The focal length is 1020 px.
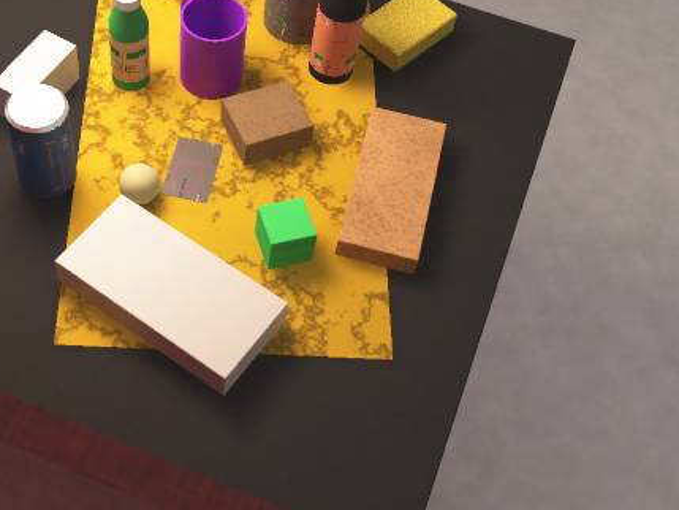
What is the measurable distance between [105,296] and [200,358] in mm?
120

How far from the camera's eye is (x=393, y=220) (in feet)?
3.711

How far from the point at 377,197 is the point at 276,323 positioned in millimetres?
197

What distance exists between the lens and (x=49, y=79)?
1154 millimetres

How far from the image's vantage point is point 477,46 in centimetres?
133.4

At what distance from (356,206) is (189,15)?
30.4cm

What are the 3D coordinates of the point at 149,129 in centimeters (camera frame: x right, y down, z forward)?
(-22.3, -14.9, 119.1)

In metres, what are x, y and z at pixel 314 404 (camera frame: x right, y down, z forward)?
(-0.026, 0.151, 1.033)

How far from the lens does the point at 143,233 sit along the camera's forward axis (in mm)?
1065

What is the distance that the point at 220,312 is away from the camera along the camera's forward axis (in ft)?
3.371

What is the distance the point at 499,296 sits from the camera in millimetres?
2051

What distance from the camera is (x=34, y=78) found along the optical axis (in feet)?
3.737

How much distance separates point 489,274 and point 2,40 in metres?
0.656

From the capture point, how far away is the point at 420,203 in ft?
3.769

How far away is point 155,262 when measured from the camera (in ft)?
3.441

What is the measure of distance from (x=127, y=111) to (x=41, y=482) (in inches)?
32.12

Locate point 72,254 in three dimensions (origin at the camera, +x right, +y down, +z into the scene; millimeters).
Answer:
(-277, -1, 1040)
